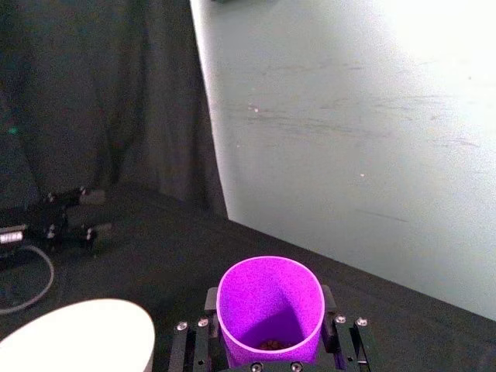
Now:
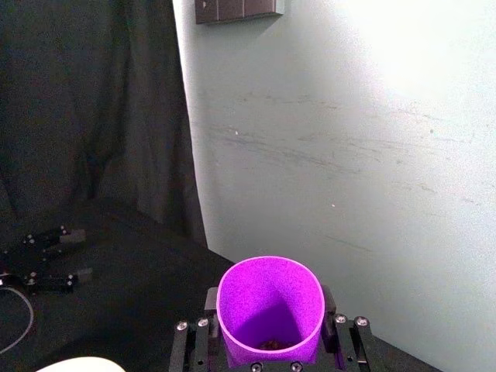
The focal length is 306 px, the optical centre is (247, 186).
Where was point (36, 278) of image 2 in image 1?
[55, 231]
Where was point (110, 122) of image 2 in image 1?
[130, 106]
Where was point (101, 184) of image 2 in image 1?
[124, 170]
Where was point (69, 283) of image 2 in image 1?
[88, 237]
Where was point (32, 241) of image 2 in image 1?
[51, 199]
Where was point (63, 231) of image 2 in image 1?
[83, 191]
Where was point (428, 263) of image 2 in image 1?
[473, 228]
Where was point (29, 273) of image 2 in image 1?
[48, 226]
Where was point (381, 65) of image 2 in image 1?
[408, 13]
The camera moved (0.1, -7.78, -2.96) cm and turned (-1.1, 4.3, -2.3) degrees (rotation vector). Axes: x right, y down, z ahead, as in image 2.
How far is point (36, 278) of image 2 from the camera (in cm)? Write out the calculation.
Match in image 1: (55, 231)
Lens distortion: small
Without the rotation = (55, 231) rotated by (1.1, -4.3, 2.3) degrees = (20, 219)
Parallax in y = 219 - 278 = -59 px
Pixels from centre = 219 - 186 = 33 px
Depth = (focal length · move down - pixels from centre · move ahead) / parallax = (306 · (-7.78) - 33 · (-2.96)) / (-59) = (-2380.68 - (-97.68)) / (-59) = -2283 / (-59) = 38.7 cm
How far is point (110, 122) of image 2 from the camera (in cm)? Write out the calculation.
Match in image 1: (130, 106)
Lens distortion: small
Without the rotation = (130, 106) rotated by (1.1, -4.3, 2.3) degrees = (106, 92)
Parallax in y = 92 - 122 = -30 px
Pixels from centre = 92 - 186 = -94 px
Depth = (focal length · move down - pixels from centre · move ahead) / parallax = (306 · (-7.78) - (-94) · (-2.96)) / (-30) = (-2380.68 - 278.24) / (-30) = -2658.92 / (-30) = 88.6 cm
